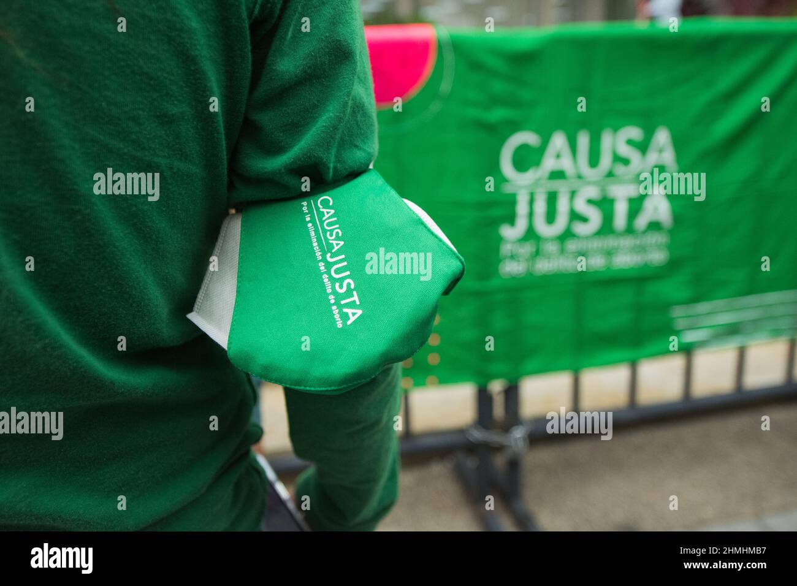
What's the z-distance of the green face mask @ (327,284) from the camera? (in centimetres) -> 67.3 cm.
